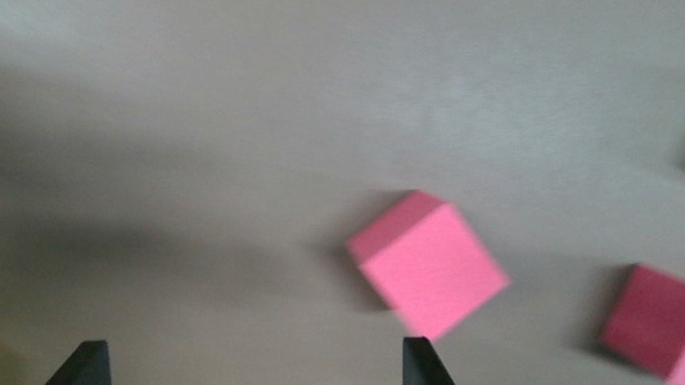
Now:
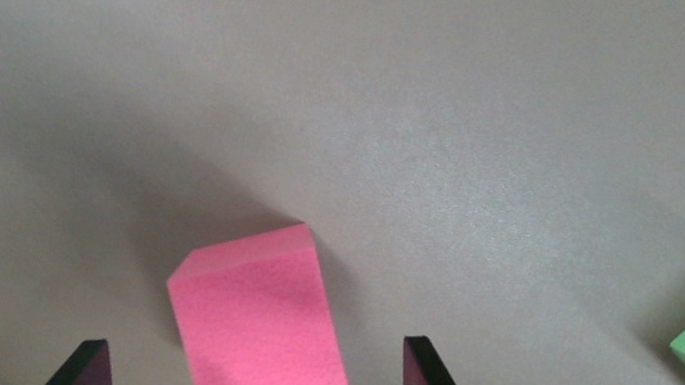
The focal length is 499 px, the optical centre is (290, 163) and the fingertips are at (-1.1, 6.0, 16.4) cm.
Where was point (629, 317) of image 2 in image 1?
[669, 156]
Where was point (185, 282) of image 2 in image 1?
[377, 261]
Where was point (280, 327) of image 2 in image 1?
[446, 264]
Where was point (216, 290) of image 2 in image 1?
[399, 256]
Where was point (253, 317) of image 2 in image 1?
[427, 265]
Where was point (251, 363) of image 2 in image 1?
[438, 294]
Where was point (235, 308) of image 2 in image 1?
[414, 264]
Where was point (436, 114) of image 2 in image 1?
[475, 74]
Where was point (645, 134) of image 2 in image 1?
[627, 23]
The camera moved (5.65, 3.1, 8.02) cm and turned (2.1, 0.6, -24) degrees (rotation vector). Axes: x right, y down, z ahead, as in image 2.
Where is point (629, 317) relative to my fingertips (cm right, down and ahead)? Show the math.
In image 1: (669, 156)
Lens distortion: small, but there's too little parallax to triangulate reliably
Estimated depth ≈ 25.3 cm
Right of the camera ≈ 17.4 cm
Down from the camera ≈ 7.9 cm
Offset = (right, down, depth) - fingertips = (17.4, 7.9, 25.3) - (-1.1, 6.0, 16.4) = (18.5, 1.9, 8.9) cm
Is that point where the fingertips would close? no
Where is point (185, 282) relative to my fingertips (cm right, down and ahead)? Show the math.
In image 1: (377, 261)
Lens distortion: small
Corrected for the turn = (377, 261) rotated by (-2.1, -0.6, 24) degrees = (321, 306)
Parallax in x = 321 - 185 = 136 px
Pixels from centre = 321 - 290 = 31 px
Depth = (focal length * move right - pixels from centre * move ahead) / parallax = (499 * 5.65 - 31 * 8.02) / 136 = (2819.35 - 248.62) / 136 = 2570.73 / 136 = 18.9 cm
Right of the camera = (x - centre x) * depth / focal length = (185 - 290) * 18.9 / 499 = -4.0 cm
Down from the camera = (y - centre y) * depth / focal length = (282 - 163) * 18.9 / 499 = 4.5 cm
Offset = (right, down, depth) - fingertips = (-4.0, 4.5, 18.9) - (-1.1, 6.0, 16.4) = (-2.9, -1.5, 2.5) cm
Is that point where the fingertips would close? no
